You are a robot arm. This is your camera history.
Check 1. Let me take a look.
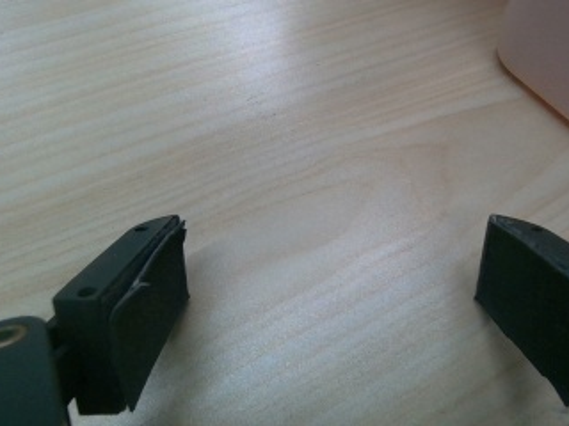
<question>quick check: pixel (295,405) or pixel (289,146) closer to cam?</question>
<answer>Pixel (295,405) is closest.</answer>
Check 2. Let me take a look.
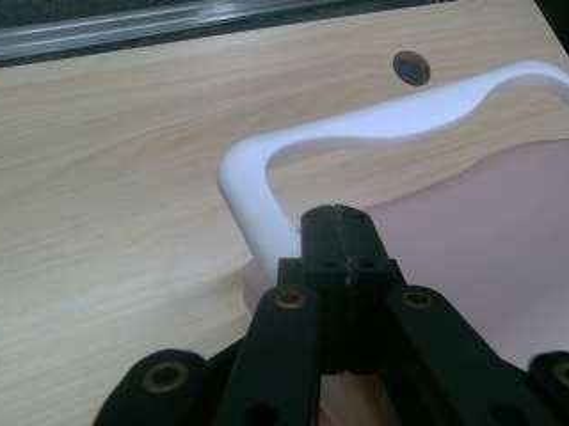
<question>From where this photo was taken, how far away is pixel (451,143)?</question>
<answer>Approximately 43.0 centimeters.</answer>
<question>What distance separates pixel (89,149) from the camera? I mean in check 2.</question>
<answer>I'd say 34.8 centimeters.</answer>
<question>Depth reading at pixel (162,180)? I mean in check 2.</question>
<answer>Roughly 35.3 centimeters.</answer>
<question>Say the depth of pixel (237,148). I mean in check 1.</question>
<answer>Estimated at 12.8 centimeters.</answer>
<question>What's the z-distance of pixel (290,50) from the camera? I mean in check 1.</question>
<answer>15.1 centimeters.</answer>
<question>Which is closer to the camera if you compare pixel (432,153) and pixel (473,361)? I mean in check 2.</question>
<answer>Pretty sure it's pixel (473,361).</answer>
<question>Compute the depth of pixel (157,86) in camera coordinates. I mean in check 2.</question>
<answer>Looks like 38.0 centimeters.</answer>
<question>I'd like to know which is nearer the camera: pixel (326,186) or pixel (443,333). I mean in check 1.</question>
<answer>Pixel (443,333), I think.</answer>
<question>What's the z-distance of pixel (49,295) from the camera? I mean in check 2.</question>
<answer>I'd estimate 30.8 centimeters.</answer>
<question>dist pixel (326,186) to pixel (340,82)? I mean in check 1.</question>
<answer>Around 4.6 centimeters, point to point.</answer>
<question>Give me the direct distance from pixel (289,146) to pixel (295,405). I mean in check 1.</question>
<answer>Straight line: 7.7 centimeters.</answer>
